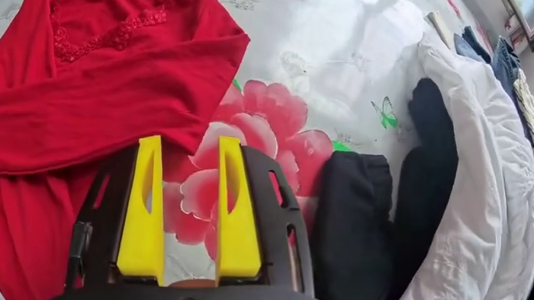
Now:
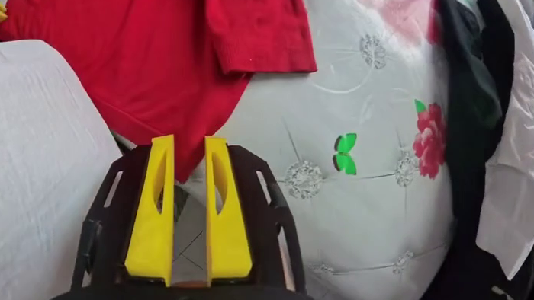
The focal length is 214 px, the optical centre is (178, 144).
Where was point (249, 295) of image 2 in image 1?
on the gripper
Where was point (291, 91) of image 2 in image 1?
out of view
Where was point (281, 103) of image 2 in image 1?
out of view
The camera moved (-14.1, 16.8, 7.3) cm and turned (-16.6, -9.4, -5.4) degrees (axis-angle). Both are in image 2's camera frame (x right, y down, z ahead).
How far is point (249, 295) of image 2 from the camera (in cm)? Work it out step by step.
In image 1: it moves with the camera, so can't triangulate
Depth by eye: about 4.6 cm
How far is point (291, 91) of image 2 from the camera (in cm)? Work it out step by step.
In image 1: out of view, so can't triangulate
Depth by eye: about 15.6 cm
